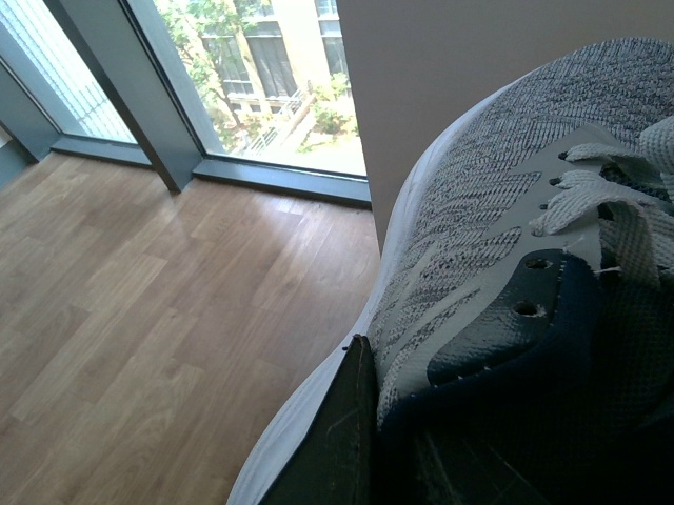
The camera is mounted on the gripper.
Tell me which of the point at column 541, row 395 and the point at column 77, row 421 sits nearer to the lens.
The point at column 541, row 395.
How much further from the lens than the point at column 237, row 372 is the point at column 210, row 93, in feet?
1.7 feet.
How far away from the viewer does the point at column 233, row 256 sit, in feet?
4.1 feet.
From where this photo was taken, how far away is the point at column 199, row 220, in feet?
4.6 feet.
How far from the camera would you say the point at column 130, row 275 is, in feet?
4.2 feet.
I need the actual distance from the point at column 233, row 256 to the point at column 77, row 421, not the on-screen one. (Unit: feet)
1.8 feet.
